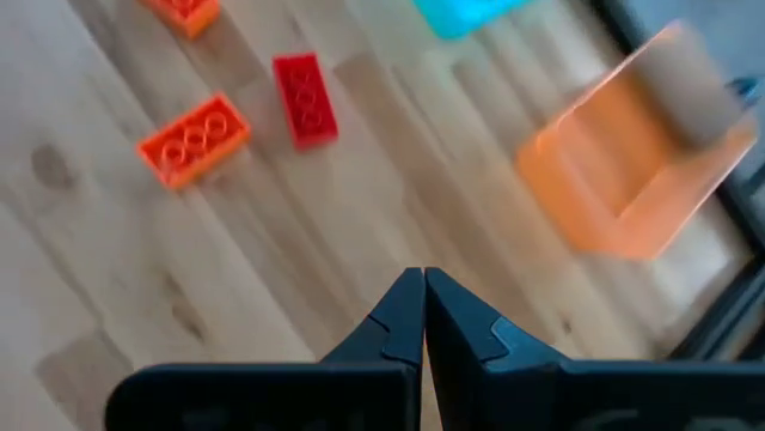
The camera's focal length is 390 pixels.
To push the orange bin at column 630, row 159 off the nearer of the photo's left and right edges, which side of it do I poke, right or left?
left
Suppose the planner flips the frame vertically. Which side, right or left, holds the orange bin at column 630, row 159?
right
